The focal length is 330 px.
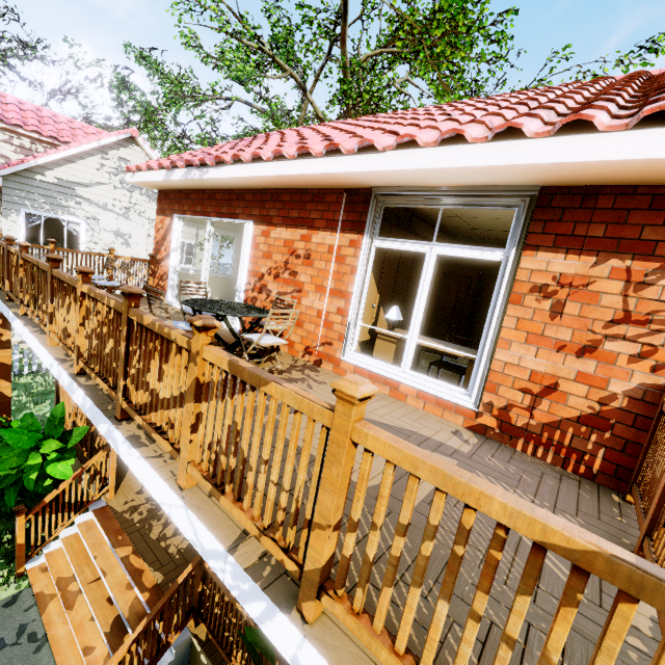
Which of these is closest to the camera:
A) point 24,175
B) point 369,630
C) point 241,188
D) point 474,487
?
point 474,487

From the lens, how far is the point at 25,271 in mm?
4879

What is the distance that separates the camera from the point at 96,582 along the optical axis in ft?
15.4

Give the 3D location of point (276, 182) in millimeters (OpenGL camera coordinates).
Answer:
(-881, 2380, -5270)

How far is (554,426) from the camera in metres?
3.35

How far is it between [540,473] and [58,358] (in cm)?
519

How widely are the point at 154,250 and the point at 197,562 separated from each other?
7.44m

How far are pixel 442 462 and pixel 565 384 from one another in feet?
9.54

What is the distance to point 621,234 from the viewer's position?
117 inches

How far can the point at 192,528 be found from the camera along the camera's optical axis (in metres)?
1.93

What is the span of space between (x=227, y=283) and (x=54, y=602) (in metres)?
7.92

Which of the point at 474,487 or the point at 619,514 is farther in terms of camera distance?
the point at 619,514

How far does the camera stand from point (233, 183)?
19.5 ft

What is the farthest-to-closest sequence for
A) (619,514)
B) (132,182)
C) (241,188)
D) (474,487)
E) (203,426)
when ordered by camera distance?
1. (132,182)
2. (241,188)
3. (619,514)
4. (203,426)
5. (474,487)

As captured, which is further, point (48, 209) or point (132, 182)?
point (48, 209)

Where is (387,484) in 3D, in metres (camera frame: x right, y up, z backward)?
(0.20, -0.56, -1.22)

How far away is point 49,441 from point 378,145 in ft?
20.4

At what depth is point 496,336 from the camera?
12.0 feet

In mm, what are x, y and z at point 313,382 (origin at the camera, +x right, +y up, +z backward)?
(-258, -677, -4469)

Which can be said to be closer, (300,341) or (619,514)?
(619,514)

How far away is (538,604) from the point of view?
1750mm

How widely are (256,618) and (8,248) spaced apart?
22.6 ft

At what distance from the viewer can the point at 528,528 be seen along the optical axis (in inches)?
36.3
